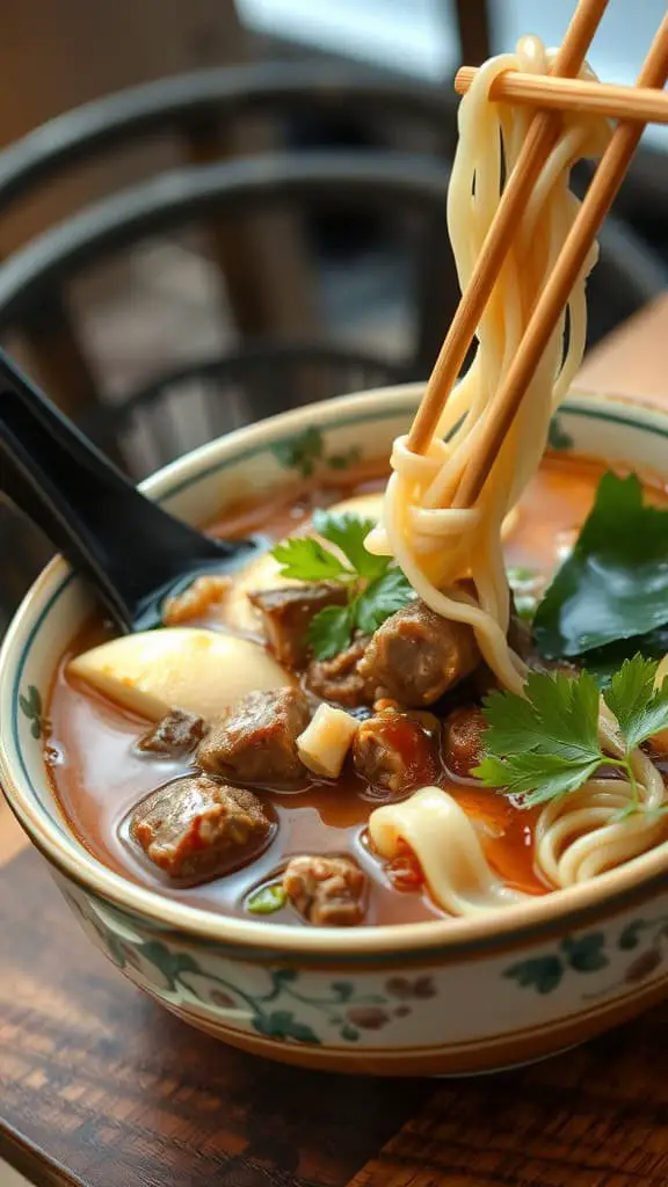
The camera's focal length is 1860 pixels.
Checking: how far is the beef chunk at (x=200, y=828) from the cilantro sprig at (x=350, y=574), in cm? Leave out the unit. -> 9.2
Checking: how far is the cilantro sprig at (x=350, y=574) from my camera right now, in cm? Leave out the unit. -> 48.5
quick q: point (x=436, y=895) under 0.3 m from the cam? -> No.
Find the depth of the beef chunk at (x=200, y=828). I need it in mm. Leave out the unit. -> 423
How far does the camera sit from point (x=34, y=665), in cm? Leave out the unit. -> 48.3
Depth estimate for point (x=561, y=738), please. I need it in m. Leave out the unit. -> 0.424
